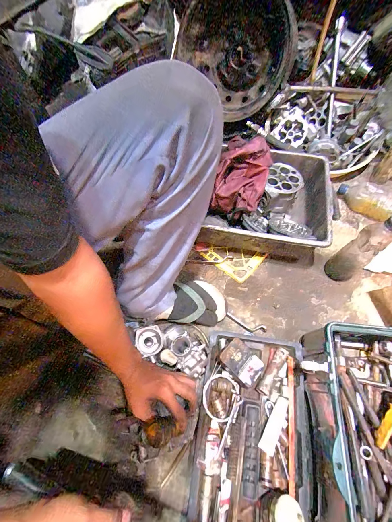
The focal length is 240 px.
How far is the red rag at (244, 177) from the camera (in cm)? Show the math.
Opposite edges: (259, 135), (235, 218)
Actual span ≈ 23.2 cm
Span in pixels = √((259 - 235)² + (218 - 135)²) = 86 px
Distance = focal length × actual span / span in pixels = 240 × 23.2 / 86 = 64.7 cm
